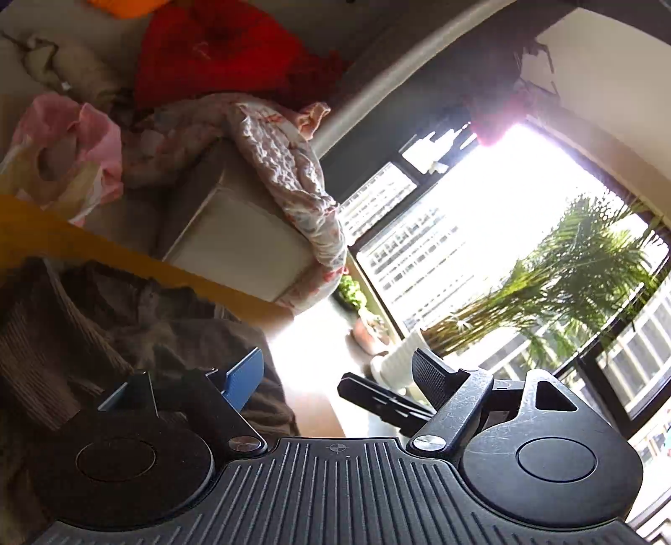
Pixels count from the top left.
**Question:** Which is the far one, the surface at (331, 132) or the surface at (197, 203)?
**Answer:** The surface at (331, 132)

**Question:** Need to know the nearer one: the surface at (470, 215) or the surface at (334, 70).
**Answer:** The surface at (334, 70)

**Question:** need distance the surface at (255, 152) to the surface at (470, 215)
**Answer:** 234.4 centimeters

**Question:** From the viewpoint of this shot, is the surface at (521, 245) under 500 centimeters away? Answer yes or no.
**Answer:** Yes

